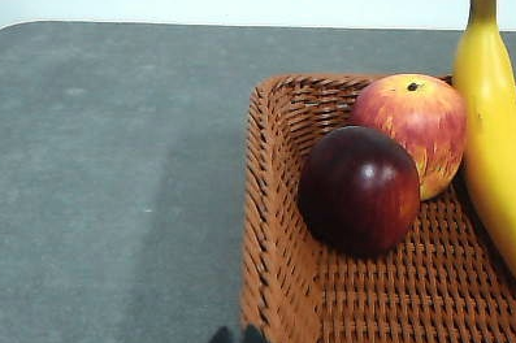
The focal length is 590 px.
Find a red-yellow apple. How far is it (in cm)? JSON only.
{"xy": [413, 124], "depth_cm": 33.1}
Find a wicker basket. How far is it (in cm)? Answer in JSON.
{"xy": [307, 333], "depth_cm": 25.8}
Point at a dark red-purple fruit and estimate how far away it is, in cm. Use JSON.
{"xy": [359, 189], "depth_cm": 29.3}
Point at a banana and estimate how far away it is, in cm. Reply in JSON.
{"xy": [515, 168], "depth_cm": 32.3}
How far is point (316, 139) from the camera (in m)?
0.410
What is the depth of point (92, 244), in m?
0.341
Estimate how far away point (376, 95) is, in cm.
34.9
